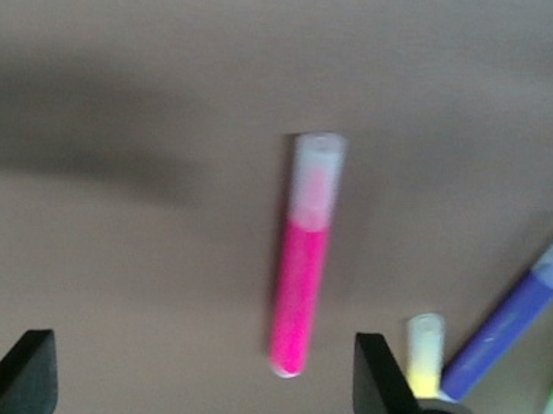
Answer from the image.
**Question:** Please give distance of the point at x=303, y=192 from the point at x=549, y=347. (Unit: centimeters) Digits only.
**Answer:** 20.3

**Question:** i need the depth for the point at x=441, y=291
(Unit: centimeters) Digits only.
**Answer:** 28.0

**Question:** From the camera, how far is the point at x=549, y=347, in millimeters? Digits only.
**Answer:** 335

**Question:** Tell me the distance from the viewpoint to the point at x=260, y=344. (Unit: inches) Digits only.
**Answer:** 11.0

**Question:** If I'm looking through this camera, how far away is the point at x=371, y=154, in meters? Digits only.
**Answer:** 0.216

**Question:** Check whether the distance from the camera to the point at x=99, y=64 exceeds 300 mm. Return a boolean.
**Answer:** false

